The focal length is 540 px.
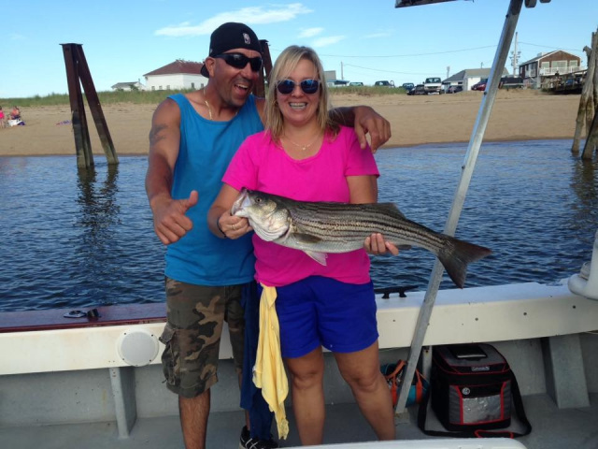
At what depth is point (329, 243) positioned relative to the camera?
2.86 metres

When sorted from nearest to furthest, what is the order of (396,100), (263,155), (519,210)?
(263,155) < (519,210) < (396,100)

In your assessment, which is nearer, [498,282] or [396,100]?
[498,282]

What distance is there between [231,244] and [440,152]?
77.0 ft

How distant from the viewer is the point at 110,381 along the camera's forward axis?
4.04 meters

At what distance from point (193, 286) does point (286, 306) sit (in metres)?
0.60

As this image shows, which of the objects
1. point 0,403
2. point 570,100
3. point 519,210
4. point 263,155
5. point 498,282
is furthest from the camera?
point 570,100

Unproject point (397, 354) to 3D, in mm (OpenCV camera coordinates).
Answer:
(782, 1027, 4297)

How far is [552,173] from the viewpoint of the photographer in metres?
19.2

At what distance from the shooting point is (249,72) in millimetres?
3221

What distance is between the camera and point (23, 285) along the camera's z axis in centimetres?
993

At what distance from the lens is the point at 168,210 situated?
8.28 feet

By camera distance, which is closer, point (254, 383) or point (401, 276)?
point (254, 383)

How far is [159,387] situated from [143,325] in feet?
2.27

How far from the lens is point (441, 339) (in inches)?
154

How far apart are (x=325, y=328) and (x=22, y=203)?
16.6 meters

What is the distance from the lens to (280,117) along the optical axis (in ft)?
10.0

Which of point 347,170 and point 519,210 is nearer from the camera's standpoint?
point 347,170

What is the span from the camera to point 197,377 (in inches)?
130

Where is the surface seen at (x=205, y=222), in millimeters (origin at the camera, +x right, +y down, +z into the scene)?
(-556, -14, 3209)

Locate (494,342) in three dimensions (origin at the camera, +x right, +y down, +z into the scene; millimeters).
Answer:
(1536, 928, 4250)

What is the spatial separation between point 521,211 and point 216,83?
40.6ft

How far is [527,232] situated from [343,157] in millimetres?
10473
